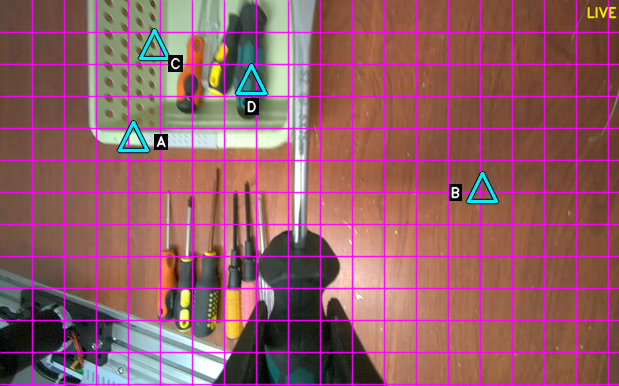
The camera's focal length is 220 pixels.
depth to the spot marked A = 0.20 m
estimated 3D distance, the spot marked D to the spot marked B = 0.24 m
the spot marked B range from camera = 0.20 m
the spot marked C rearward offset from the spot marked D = 0.05 m
